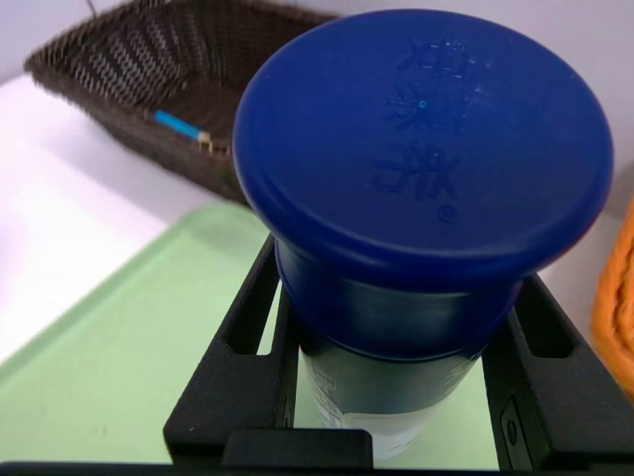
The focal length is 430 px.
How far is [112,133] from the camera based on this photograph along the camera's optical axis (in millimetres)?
481

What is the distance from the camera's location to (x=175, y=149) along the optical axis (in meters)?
0.33

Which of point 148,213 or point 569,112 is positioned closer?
point 569,112

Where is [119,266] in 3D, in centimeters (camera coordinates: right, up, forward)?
(-16.8, -2.4, 37.7)

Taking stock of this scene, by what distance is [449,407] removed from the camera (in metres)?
0.26

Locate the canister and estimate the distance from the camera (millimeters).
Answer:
[421,133], 60 millimeters

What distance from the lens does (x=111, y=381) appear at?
0.30m

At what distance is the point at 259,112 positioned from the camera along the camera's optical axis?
6.4 cm

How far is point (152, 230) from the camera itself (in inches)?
15.84

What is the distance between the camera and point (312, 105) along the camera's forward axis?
0.210 feet

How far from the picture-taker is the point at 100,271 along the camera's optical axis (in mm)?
375

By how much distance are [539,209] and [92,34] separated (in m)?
0.50

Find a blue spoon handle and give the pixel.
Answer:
(176, 125)

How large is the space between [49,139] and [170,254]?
0.28m

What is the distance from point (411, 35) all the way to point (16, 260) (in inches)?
16.99

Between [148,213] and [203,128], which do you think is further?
[203,128]

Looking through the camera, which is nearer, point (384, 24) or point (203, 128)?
point (384, 24)

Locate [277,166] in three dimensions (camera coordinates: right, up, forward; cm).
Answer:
(-0.5, 1.0, 5.8)

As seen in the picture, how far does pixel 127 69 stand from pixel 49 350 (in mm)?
302
